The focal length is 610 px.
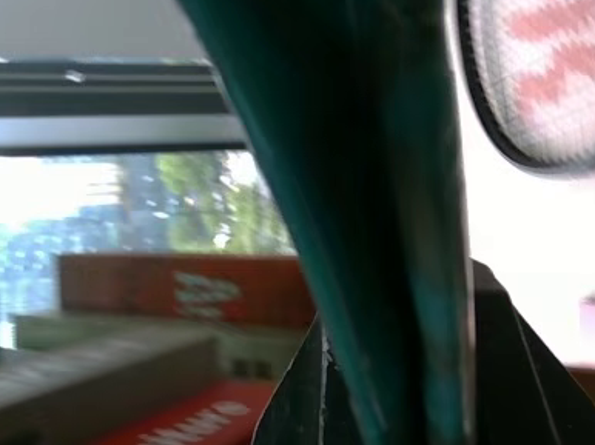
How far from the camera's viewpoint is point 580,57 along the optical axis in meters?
0.408

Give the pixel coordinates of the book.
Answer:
[346, 156]

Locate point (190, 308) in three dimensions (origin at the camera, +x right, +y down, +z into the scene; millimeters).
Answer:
(-63, 51, 364)

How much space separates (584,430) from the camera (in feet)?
0.199

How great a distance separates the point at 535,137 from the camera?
46.4 centimetres

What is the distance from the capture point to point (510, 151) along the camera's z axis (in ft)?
1.623

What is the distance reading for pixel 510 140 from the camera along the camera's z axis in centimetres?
49.5

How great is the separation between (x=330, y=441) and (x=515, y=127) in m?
0.469

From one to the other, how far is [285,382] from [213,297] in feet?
0.953

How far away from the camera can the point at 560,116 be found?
1.430 ft

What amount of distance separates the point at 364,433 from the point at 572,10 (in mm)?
432

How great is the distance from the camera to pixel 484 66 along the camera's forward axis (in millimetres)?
516

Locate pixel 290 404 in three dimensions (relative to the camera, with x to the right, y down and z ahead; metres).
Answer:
(-0.001, 0.020, 0.068)

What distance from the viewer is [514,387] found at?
65mm
